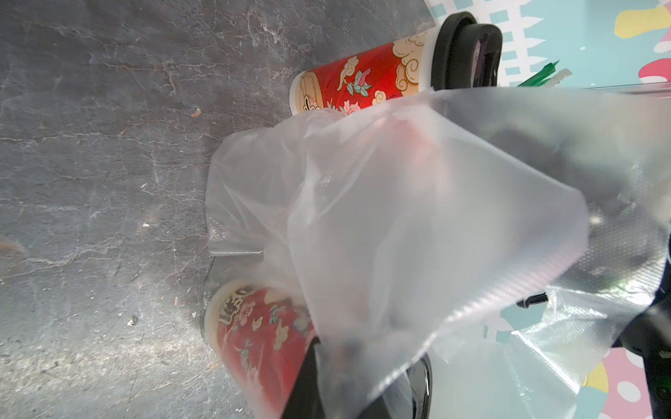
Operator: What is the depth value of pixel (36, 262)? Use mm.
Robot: 172 mm
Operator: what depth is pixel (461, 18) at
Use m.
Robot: 0.182 m
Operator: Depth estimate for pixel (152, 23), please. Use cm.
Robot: 19.4 cm
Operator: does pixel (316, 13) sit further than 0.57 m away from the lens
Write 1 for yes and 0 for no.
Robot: 0
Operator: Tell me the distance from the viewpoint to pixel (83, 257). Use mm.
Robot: 189 mm
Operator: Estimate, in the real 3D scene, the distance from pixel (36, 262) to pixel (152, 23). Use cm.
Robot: 16.4 cm
